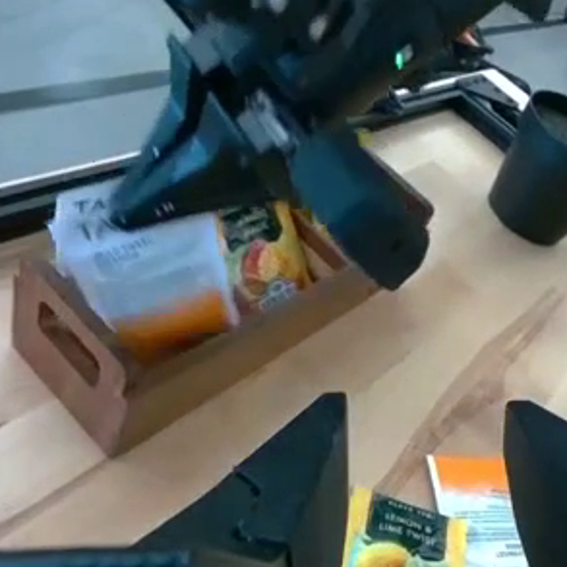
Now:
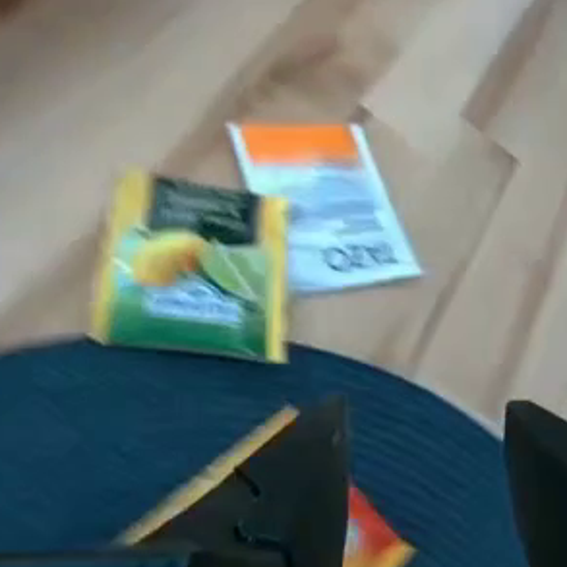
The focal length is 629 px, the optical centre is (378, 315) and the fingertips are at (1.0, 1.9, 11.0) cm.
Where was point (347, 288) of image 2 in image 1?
out of view
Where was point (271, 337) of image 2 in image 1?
out of view
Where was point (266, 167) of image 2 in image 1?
[450, 492]
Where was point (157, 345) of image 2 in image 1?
out of view
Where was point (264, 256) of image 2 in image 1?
out of view
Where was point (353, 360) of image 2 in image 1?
out of view
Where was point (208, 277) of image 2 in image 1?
out of view
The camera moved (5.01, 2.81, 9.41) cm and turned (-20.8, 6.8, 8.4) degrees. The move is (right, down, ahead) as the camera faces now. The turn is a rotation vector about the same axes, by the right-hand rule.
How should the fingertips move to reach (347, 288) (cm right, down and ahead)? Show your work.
In image 1: out of view, so can't triangulate
Depth by eye ≈ 26.1 cm
Right of the camera = (x - centre x) * depth / focal length = (347 - 378) * 26.1 / 629 = -1.3 cm
Down from the camera = (y - centre y) * depth / focal length = (288 - 315) * 26.1 / 629 = -1.1 cm
From the fingertips = (right, down, depth) - fingertips = (-1.3, -1.1, 26.1) - (1.0, 1.9, 11.0) = (-2.3, -3.0, 15.1) cm
Between the fingers? no
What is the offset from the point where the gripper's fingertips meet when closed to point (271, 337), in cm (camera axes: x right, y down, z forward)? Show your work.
In image 1: out of view, so can't triangulate
Depth by eye ≈ 22.9 cm
Right of the camera = (x - centre x) * depth / focal length = (271 - 378) * 22.9 / 629 = -3.9 cm
Down from the camera = (y - centre y) * depth / focal length = (337 - 315) * 22.9 / 629 = 0.8 cm
From the fingertips = (right, down, depth) - fingertips = (-3.9, 0.8, 22.9) - (1.0, 1.9, 11.0) = (-4.9, -1.1, 11.9) cm
Between the fingers? no
